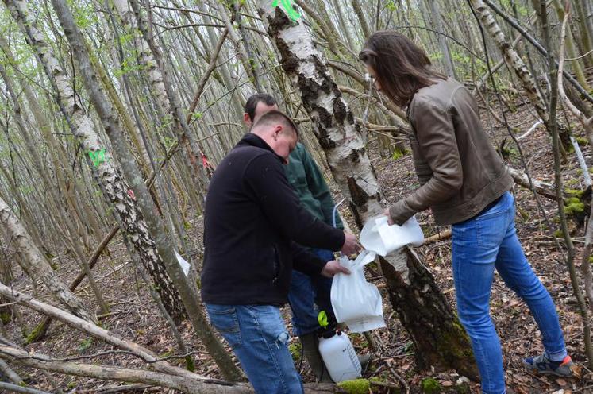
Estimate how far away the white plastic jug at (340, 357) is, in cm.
252.0
